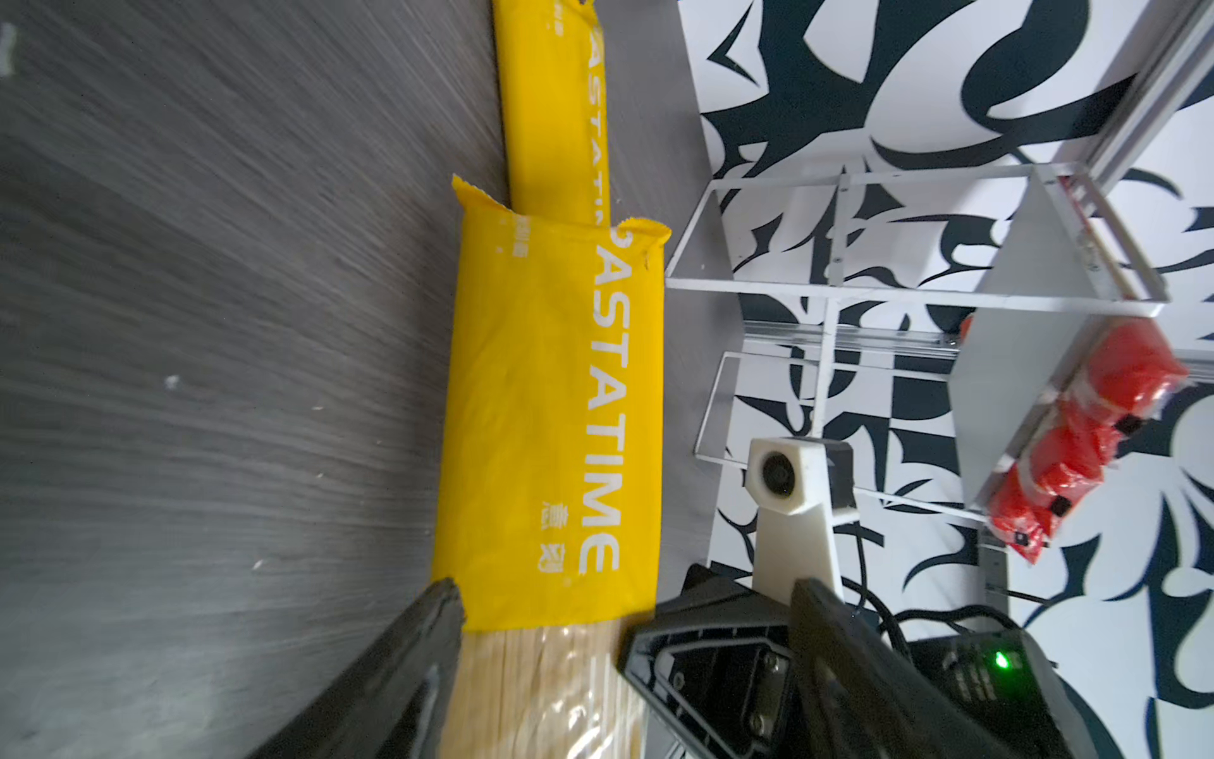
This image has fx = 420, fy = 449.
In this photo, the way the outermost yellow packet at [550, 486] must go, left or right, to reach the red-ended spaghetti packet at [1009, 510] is right.
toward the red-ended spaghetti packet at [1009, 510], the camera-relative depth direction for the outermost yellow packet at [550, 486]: farther
